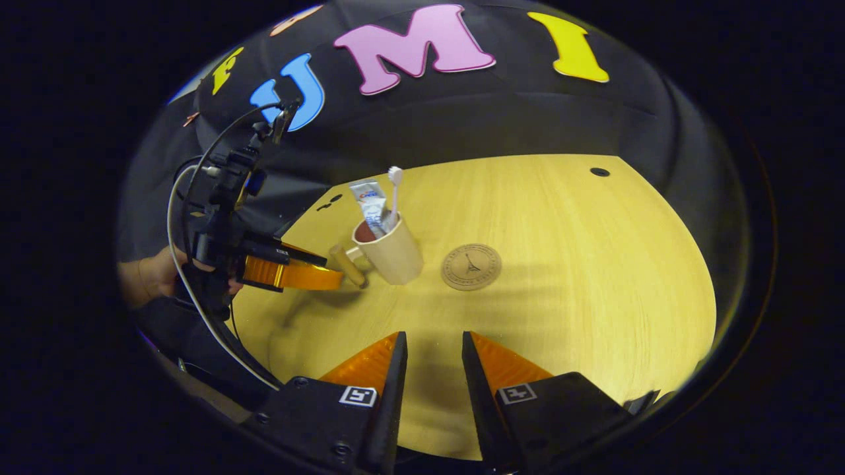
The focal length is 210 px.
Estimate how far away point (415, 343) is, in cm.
22.7
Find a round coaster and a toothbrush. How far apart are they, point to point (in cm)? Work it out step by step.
Round coaster: pixel (471, 269), depth ≈ 28.7 cm
Toothbrush: pixel (394, 172), depth ≈ 22.3 cm
Offset in the image plane ≈ 16.3 cm
Depth offset = 28.7 - 22.3 = 6.4 cm
Total distance = sqrt(offset in the image plane^2 + depth offset^2) = sqrt(16.3^2 + 6.4^2) = 17.5 cm
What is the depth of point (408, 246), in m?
0.298
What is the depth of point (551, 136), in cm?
44.3
